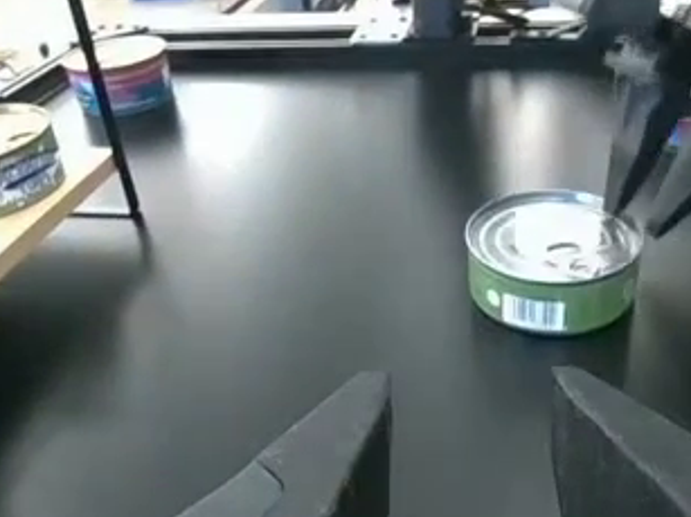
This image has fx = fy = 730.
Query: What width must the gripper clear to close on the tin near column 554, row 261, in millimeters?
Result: 82 mm
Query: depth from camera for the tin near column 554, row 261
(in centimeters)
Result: 35.3 cm
